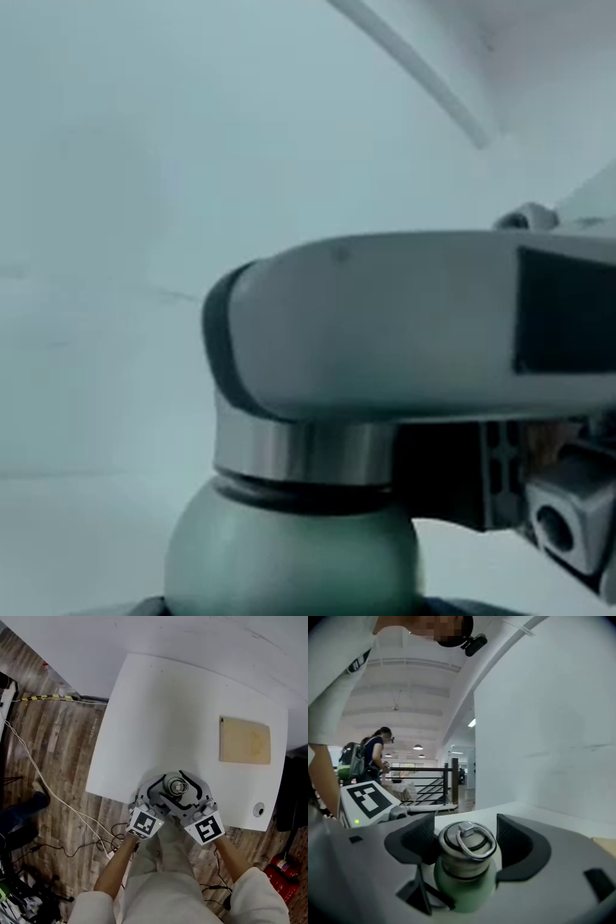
(1) Need to know the nearer one: the spot at <115, 310> or the travel cup at pixel <300, 581>. Tell me briefly.
Solution: The travel cup at pixel <300, 581>.
(2) Need to know the nearer one: the spot at <319, 548> or the spot at <308, 212>. Tell me briefly.
Solution: The spot at <319, 548>.
(3) Need to know the nearer one: the spot at <481, 187> or the spot at <265, 591>. Tell me briefly.
Solution: The spot at <265, 591>.
(4) Need to know the nearer one: the spot at <41, 548> or the spot at <298, 436>. Tell me briefly.
Solution: The spot at <298, 436>.
